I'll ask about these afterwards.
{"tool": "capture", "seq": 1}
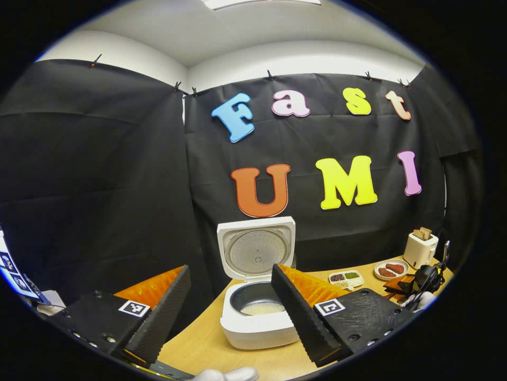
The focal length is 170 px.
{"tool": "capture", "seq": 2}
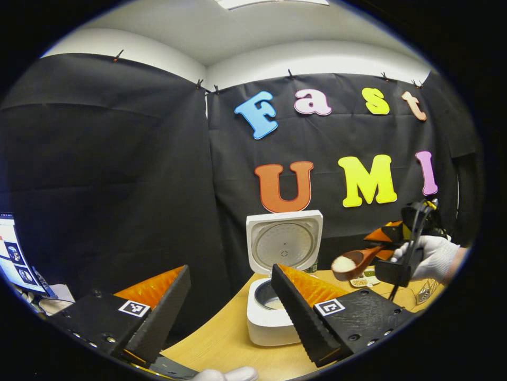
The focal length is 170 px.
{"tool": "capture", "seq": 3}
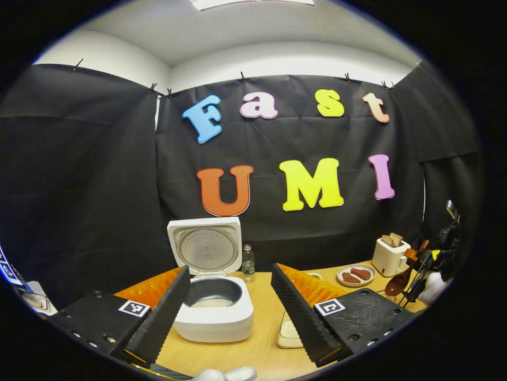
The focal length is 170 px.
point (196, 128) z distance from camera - 92.2 cm
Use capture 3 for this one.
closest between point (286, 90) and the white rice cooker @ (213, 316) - The white rice cooker @ (213, 316)
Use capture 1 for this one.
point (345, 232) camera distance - 75.2 cm
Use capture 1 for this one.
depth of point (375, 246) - 72.4 cm
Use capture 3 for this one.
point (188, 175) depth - 91.2 cm
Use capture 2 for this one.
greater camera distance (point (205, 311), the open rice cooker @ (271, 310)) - Point (205, 311)
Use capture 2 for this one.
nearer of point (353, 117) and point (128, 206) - Point (128, 206)
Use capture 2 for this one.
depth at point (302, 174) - 85.0 cm
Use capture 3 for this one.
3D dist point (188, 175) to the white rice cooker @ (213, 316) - 81.4 cm
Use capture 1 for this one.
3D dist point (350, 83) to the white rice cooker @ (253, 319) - 139.1 cm
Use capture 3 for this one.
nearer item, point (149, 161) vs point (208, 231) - Point (208, 231)
